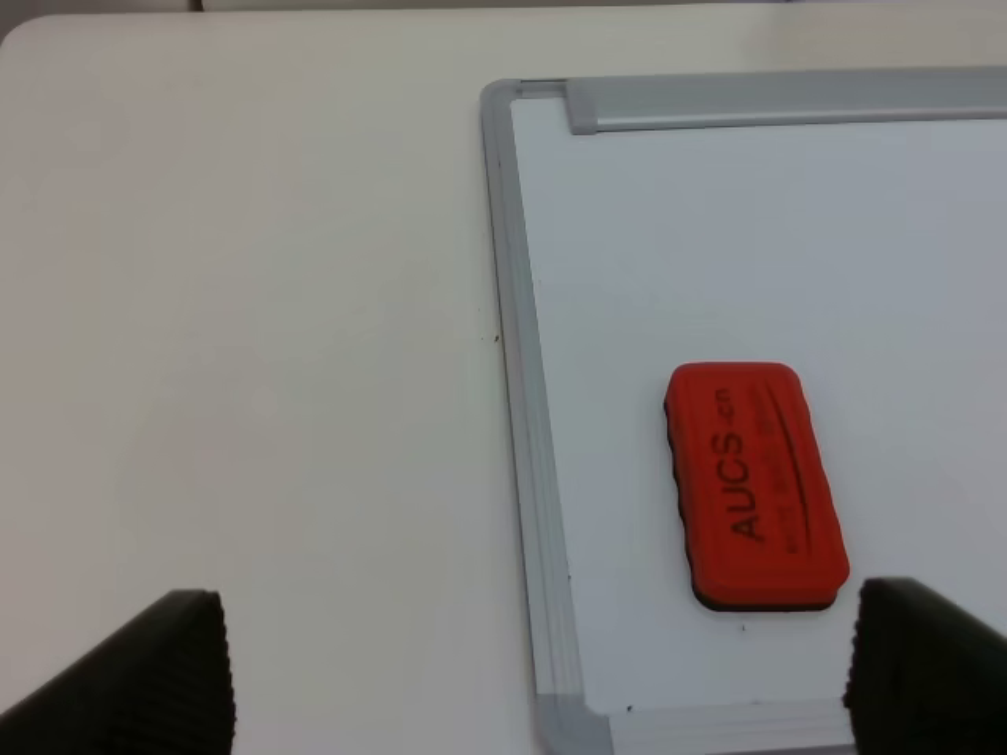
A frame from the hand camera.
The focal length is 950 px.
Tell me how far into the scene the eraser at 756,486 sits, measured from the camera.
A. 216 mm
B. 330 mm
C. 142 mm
B
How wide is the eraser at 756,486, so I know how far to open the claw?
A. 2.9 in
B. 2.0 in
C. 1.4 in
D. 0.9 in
B
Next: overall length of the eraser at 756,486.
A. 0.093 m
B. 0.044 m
A
